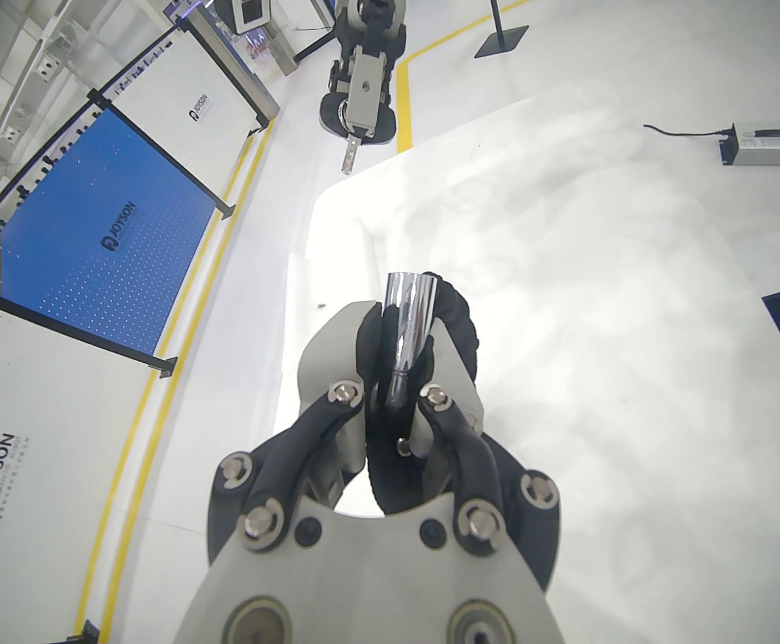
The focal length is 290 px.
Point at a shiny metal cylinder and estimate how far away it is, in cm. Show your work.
Position in the image: (407, 318)
Endpoints: (399, 408), (412, 273)
Size in pixels = sqrt((412 - 399)**2 + (408 - 273)**2) = 136 px
Physical size ~ 5.0 cm
Distance = focal length * physical size / size in pixels = 290 * 5.0 / 136 = 10.7 cm
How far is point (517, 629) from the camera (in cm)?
4.5
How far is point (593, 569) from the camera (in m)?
0.226
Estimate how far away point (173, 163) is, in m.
2.208
